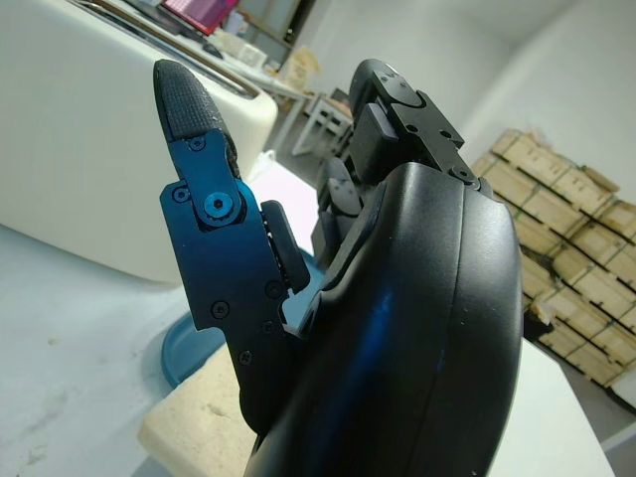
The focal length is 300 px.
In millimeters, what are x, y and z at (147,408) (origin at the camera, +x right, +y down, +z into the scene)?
(-99, 108, 183)

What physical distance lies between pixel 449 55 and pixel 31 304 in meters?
4.87

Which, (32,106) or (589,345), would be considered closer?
(32,106)

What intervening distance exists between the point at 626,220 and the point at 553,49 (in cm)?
171.5

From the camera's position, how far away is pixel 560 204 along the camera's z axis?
2.76m

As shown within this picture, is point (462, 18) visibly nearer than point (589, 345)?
No

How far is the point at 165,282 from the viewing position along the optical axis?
0.847 ft

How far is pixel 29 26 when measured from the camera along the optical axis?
0.488 feet

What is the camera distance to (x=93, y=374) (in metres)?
0.18

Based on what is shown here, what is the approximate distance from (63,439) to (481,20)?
16.549 ft

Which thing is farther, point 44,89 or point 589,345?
point 589,345

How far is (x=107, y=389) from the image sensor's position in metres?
0.18

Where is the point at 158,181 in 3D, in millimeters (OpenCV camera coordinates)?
(-101, -35, 201)

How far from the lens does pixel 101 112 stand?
175 mm

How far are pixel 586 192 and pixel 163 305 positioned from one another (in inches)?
138.92

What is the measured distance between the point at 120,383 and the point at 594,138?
3.88 m

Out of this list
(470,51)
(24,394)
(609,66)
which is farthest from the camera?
(470,51)

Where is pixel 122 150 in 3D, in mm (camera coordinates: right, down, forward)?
(-117, -52, 188)

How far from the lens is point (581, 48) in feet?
8.75

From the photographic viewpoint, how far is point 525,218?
2.93 meters

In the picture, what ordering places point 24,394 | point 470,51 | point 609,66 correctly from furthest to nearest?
point 470,51
point 609,66
point 24,394

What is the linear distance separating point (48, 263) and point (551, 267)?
11.817 ft

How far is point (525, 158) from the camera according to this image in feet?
8.99
